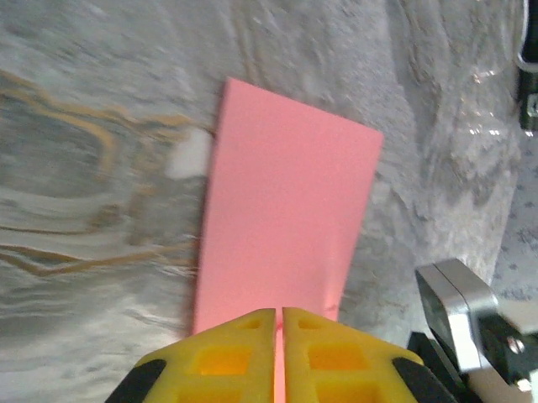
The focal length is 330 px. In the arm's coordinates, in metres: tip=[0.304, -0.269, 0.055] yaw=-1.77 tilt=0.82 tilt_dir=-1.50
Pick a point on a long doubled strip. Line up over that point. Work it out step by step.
Long doubled strip: pixel (285, 227)
Spot straight below the gripper: (198, 278)
Gap right in the picture ≈ 0.045 m
Gap up in the picture ≈ 0.009 m
Picture right, in the arm's axes = (cos(yaw), sin(yaw)) = (cos(-1.77), sin(-1.77)) = (-0.198, -0.980)
Picture up, in the arm's axes = (-sin(yaw), cos(yaw)) = (0.980, -0.198)
Move = gap right × picture right + gap up × picture up = 0.045 × (-0.198, -0.980) + 0.009 × (0.980, -0.198) = (0.000, -0.046) m
Target = tip + move = (0.304, -0.269) + (0.000, -0.046) = (0.304, -0.315) m
Length of the move = √(0.000² + (-0.046)²) = 0.046 m
Already lined up (within 0.02 m)? 0.046 ≥ 0.02, so no
